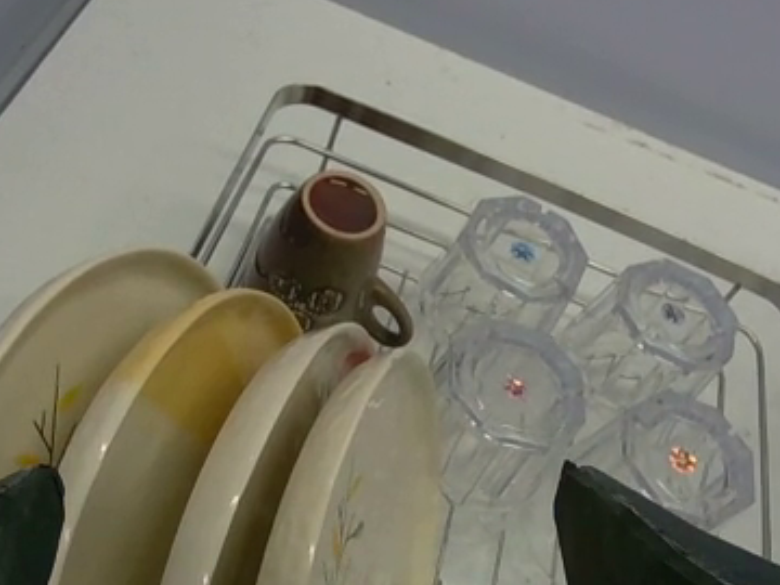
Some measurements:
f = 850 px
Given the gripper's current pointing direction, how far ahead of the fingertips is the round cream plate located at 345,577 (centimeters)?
Around 5.4 centimeters forward.
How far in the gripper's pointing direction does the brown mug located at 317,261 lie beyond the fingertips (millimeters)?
About 226 millimeters.
